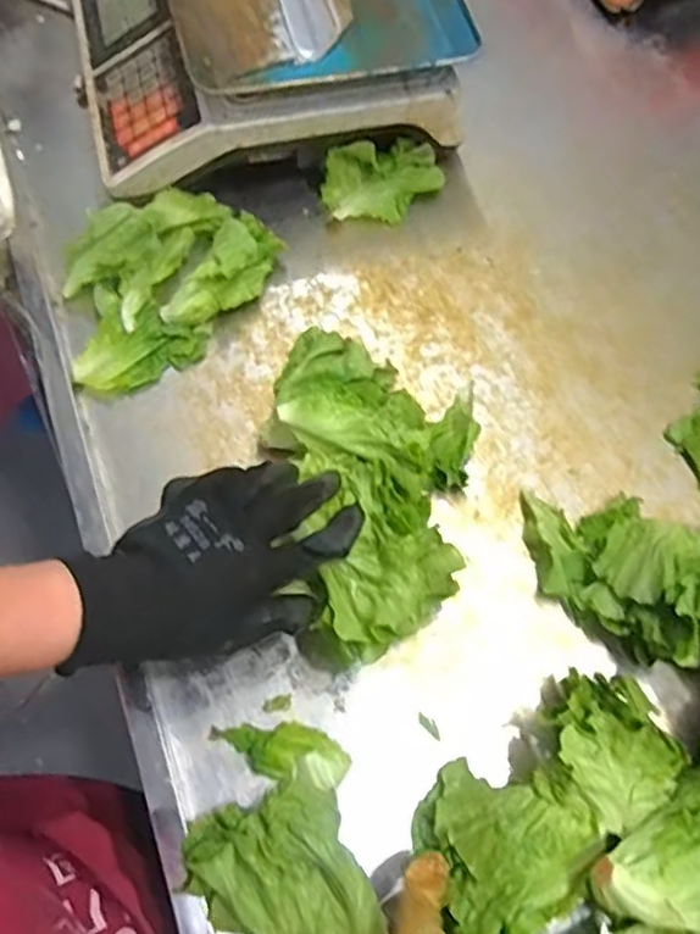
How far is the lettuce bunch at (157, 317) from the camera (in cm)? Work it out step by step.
Edge pixels: (66, 268), (274, 268)
True size ≈ 17.0 cm
Size in pixels = 274 − 66 = 208 px
Focal length ≈ 720 px
Distance from the camera = focal length × true size ÷ size in pixels = 720 × 17.0 ÷ 208 = 58.8 cm
